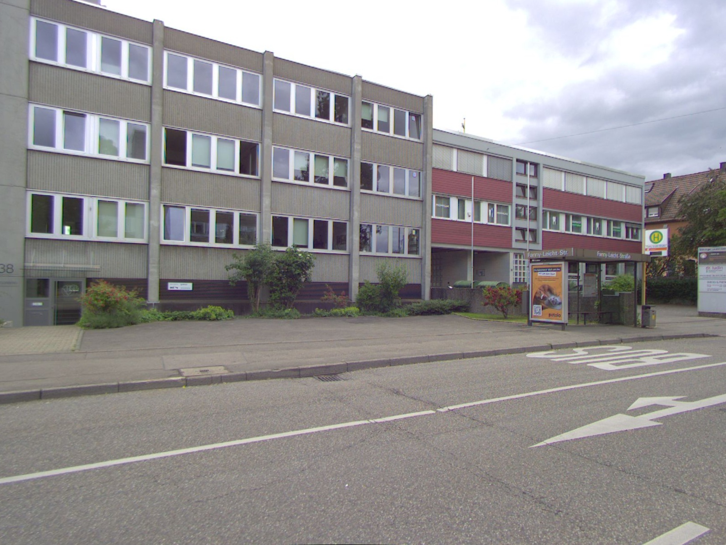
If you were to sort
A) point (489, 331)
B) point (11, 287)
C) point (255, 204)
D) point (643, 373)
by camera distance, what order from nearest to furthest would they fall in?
1. point (643, 373)
2. point (489, 331)
3. point (11, 287)
4. point (255, 204)

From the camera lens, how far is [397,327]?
1349 centimetres

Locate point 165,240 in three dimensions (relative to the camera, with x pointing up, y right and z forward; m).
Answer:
(1.34, -8.56, 19.03)

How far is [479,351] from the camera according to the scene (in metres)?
10.5

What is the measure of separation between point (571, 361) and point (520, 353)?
128 cm

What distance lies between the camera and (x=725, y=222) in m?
32.0

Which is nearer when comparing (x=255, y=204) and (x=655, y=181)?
(x=255, y=204)

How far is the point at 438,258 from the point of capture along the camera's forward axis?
111 feet

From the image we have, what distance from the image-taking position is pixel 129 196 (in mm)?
18325

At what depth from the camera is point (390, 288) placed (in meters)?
22.0

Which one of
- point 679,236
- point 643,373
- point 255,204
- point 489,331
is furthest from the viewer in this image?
point 679,236

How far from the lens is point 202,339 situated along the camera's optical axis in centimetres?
1024

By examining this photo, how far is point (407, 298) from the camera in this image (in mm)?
25201

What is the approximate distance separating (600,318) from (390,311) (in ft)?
29.4

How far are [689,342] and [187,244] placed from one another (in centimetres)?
1835

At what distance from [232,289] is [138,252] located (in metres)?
4.26

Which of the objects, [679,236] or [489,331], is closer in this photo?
[489,331]

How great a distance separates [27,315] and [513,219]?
2837 cm

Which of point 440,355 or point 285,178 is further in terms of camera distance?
point 285,178

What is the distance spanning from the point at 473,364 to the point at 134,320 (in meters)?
10.9

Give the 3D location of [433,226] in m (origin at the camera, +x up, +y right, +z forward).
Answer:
(2.71, 4.32, 27.85)

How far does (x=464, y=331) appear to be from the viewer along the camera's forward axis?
12722mm

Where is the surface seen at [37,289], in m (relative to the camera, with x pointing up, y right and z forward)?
(-0.73, -14.18, 18.97)
